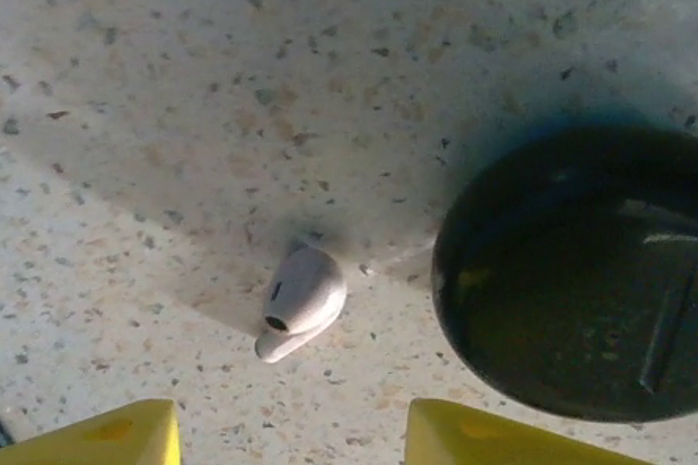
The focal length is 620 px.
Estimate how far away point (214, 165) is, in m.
0.111
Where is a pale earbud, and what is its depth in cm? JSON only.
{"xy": [305, 296], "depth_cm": 10.5}
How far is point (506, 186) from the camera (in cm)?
8.3
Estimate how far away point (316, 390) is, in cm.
13.7
